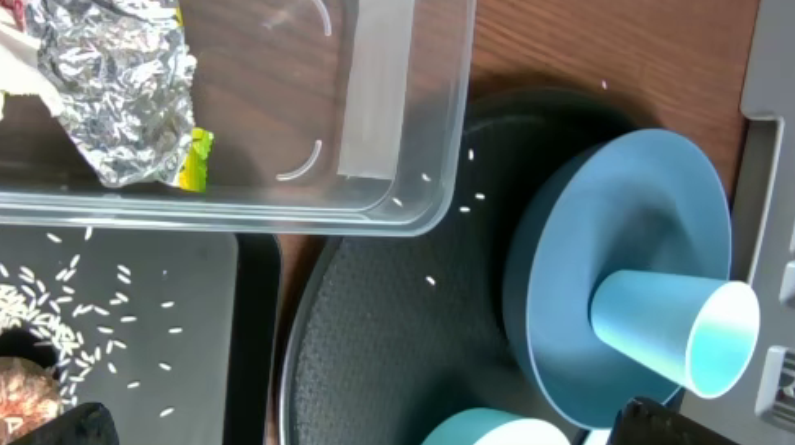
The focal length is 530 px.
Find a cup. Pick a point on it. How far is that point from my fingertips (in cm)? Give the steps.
Where the fingertips would meet: at (360, 429), depth ≈ 9.5 cm
Cup: at (679, 321), depth ≈ 32.4 cm
Ahead = object depth - fingertip depth = 32.4 - 9.5 = 22.9 cm
Right of the fingertips ≈ 19.4 cm
Down from the fingertips ≈ 1.5 cm
Total distance = sqrt(ahead^2 + right^2 + down^2) = sqrt(22.9^2 + 19.4^2 + 1.5^2) = 30.1 cm
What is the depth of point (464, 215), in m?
0.332
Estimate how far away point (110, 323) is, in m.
0.246
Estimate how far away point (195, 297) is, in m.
0.263
